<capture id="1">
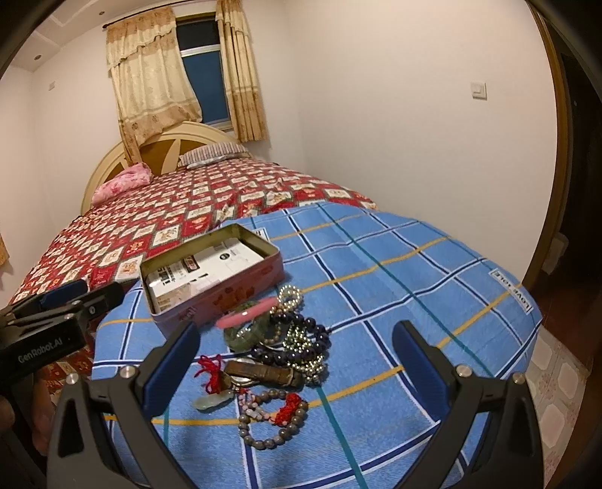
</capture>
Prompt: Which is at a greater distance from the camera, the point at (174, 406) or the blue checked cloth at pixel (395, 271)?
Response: the blue checked cloth at pixel (395, 271)

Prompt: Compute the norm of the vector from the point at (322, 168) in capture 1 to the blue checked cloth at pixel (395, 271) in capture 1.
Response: 2113 mm

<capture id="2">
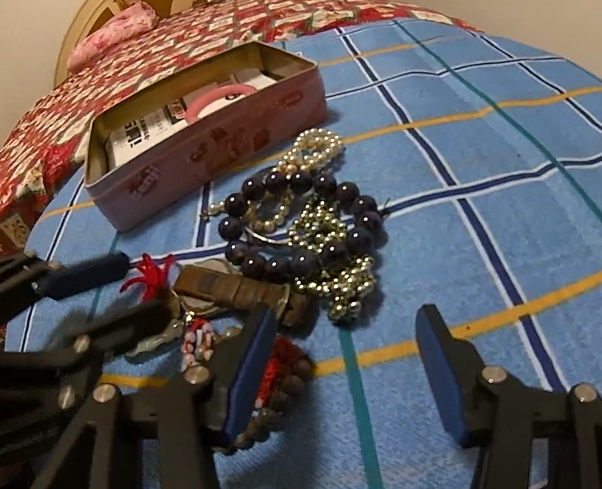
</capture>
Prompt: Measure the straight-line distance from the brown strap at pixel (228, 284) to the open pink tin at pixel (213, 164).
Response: 111 mm

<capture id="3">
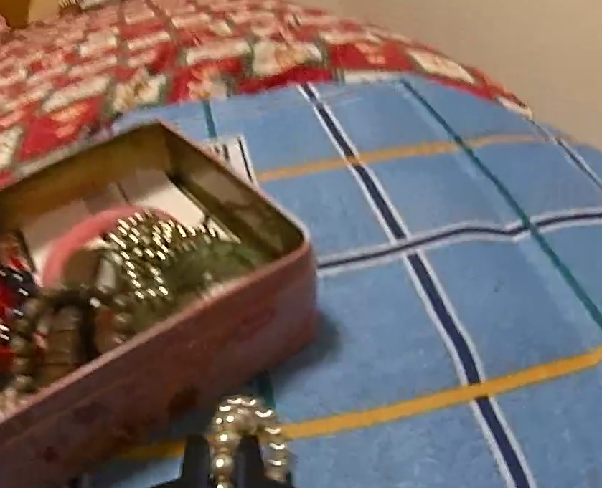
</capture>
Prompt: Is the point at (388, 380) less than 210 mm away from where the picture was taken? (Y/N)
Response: Y

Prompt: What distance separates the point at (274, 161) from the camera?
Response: 267 mm

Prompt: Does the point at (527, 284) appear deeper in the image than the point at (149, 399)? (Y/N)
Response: Y

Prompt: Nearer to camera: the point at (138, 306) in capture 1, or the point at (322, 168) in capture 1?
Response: the point at (138, 306) in capture 1

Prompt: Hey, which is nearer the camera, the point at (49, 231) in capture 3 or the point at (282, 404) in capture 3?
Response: the point at (282, 404) in capture 3

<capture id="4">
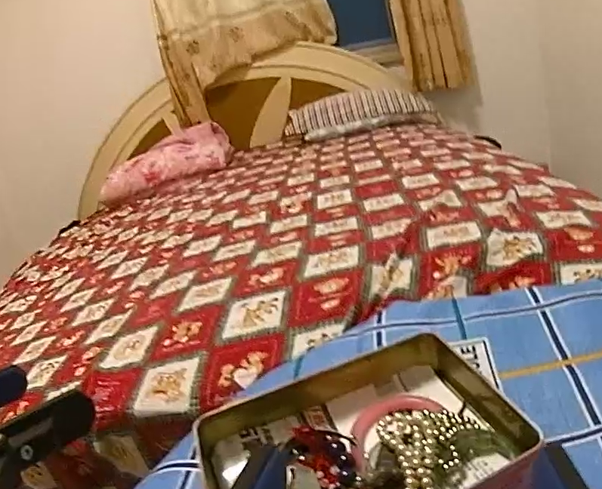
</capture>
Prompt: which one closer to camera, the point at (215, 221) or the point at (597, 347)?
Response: the point at (597, 347)

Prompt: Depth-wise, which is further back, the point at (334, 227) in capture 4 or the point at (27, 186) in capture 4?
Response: the point at (27, 186) in capture 4

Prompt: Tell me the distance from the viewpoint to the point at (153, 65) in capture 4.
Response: 2155 mm

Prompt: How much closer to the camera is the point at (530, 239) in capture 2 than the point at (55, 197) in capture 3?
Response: 85 mm

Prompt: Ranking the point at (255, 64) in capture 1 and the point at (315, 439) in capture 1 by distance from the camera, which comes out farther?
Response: the point at (255, 64) in capture 1

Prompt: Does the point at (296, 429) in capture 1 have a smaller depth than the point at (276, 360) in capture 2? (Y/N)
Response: N

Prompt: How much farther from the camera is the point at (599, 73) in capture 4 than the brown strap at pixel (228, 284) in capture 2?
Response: 1435 mm

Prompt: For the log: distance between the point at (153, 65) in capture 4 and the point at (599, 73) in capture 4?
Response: 2052 mm

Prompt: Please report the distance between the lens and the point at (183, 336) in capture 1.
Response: 90 mm

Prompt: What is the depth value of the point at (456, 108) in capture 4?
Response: 2252 mm

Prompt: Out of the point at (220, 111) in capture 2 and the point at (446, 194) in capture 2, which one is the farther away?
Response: the point at (220, 111) in capture 2

